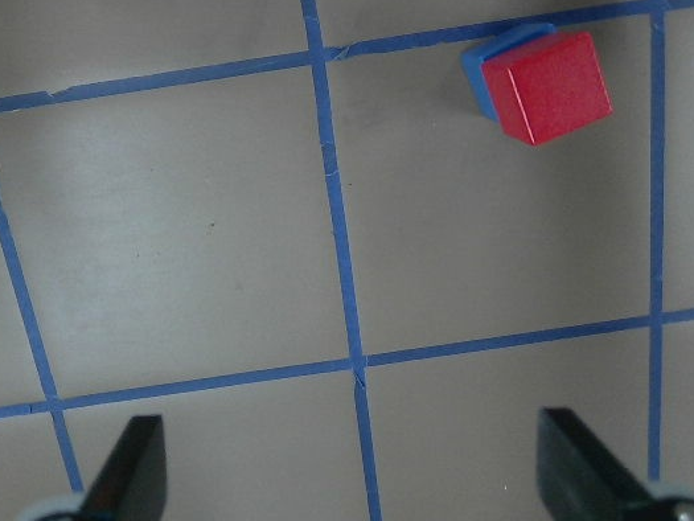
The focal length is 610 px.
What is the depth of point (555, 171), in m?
0.455
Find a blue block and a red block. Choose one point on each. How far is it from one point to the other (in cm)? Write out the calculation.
Blue block: at (529, 32), depth ≈ 38.6 cm
Red block: at (546, 83), depth ≈ 34.3 cm
Offset across the image ≈ 4.1 cm
Depth offset = 38.6 − 34.3 = 4.3 cm
Distance = √(offset across the image² + depth offset²) = √(4.1² + 4.3²) = 5.9 cm
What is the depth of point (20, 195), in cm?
45.2
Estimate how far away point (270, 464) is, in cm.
51.5
